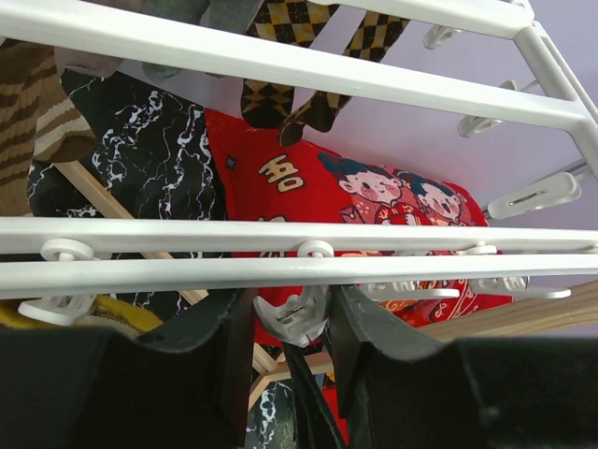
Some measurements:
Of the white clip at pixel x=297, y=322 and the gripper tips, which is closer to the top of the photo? The gripper tips are closer to the top edge than the white clip at pixel x=297, y=322.
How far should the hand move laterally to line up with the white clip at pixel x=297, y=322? Roughly 0.1 cm right for the white clip at pixel x=297, y=322.
